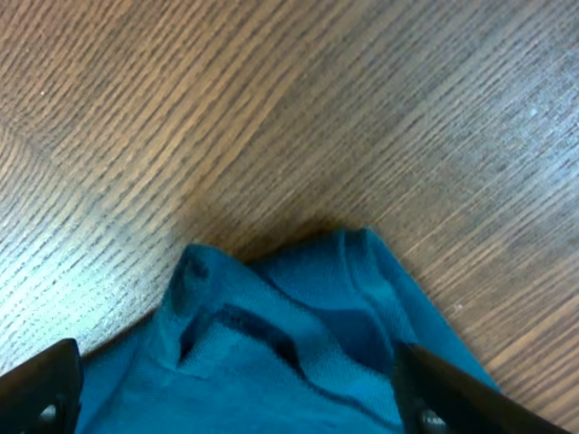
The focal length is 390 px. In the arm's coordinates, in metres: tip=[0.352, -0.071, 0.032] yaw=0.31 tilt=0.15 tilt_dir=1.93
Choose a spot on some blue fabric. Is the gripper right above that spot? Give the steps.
Blue fabric: pixel (257, 356)
Where the gripper would land: (245, 304)
Error right in the image ≈ 0.004 m
Error up in the image ≈ -0.018 m
Image right, in the arm's axes = (cos(yaw), sin(yaw)) = (cos(0.31), sin(0.31)) = (0.952, 0.305)
Image up, in the arm's axes = (-sin(yaw), cos(yaw)) = (-0.305, 0.952)
Move = error right * image right + error up * image up = 0.004 * (0.952, 0.305) + (-0.018) * (-0.305, 0.952) = (0.009, -0.016) m
Target = tip + move = (0.352, -0.071) + (0.009, -0.016) = (0.361, -0.087) m
Distance to move = sqrt(0.009^2 + (-0.016)^2) = 0.018 m
Lined up (within 0.02 m)? 0.018 < 0.02, so yes
